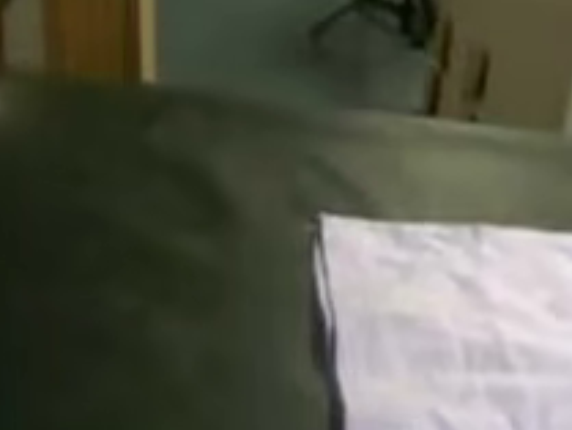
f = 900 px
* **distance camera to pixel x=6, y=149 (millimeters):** 458
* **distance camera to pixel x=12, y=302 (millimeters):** 348
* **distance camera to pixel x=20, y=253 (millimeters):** 378
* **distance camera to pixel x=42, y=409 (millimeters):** 298
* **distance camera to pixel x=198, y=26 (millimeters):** 3312
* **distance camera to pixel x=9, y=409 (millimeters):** 297
